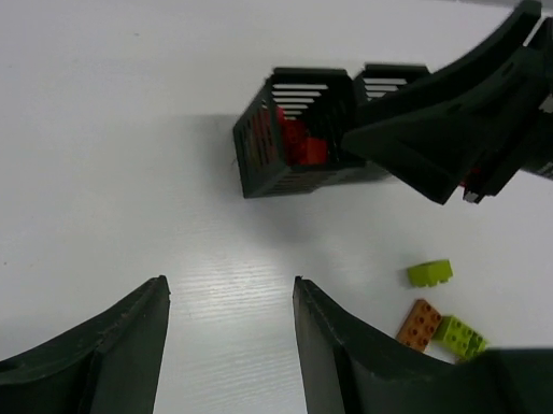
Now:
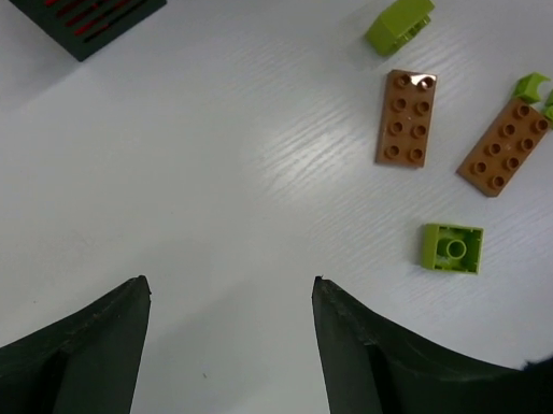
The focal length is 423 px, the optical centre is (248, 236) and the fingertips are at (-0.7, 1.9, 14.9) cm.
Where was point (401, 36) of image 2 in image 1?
[434, 283]
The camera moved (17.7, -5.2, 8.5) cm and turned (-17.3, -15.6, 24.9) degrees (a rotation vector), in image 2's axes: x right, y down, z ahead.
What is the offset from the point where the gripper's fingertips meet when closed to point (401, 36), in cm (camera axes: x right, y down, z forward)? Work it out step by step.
In image 1: (434, 283)
Lens distortion: small
With the camera's turn undone = (434, 283) rotated by (17.3, 15.6, -24.9) degrees = (577, 21)
Disparity in x = 577 - 401 = 176 px
Pixels from centre = 577 - 248 = 329 px
Depth = (focal length * move right - pixels from centre * move ahead) / disparity = (423 * 17.7 - 329 * 8.5) / 176 = (7487.1 - 2796.5) / 176 = 4690.6 / 176 = 26.7 cm
Right of the camera: about 9.8 cm
Down from the camera: about -12.7 cm
From the fingertips = (right, down, depth) - fingertips = (9.8, -12.7, 26.7) - (-0.7, 1.9, 14.9) = (10.5, -14.6, 11.8) cm
Would closing now pinch that exact spot? no
